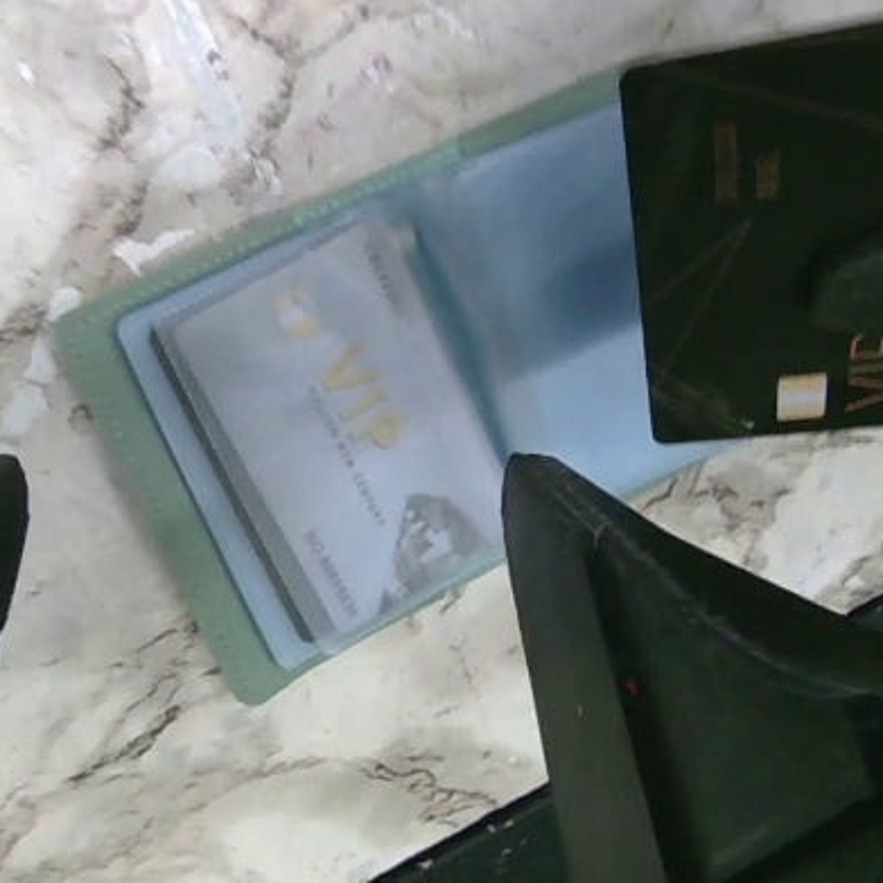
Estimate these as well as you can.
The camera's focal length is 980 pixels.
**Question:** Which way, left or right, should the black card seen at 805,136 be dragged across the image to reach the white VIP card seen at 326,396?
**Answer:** left

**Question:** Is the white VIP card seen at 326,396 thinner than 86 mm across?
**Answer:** Yes.

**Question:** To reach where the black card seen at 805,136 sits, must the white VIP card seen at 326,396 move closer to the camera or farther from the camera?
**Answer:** closer

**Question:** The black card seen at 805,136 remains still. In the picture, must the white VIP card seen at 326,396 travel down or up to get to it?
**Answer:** up

